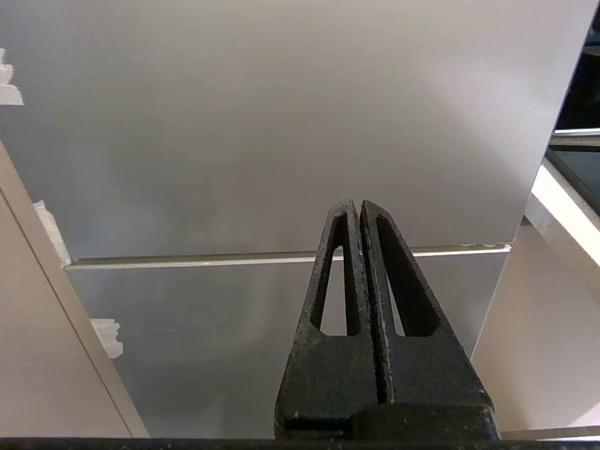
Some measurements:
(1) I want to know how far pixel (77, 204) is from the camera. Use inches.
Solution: about 19.9 inches
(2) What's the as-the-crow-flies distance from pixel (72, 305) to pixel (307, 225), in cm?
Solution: about 47.7 centimeters
